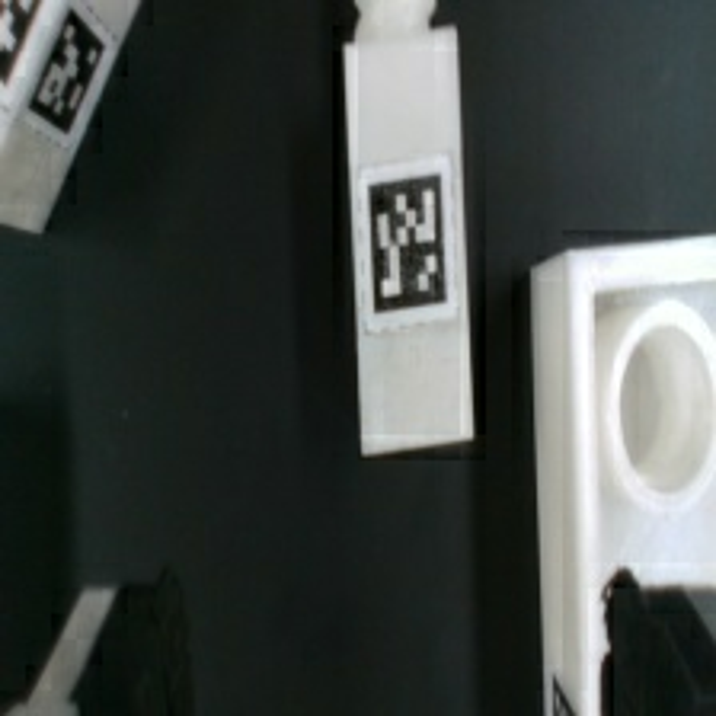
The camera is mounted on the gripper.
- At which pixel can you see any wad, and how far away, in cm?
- not in the image
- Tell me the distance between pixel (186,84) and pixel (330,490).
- 8.9 cm
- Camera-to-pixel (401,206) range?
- 13.6 cm
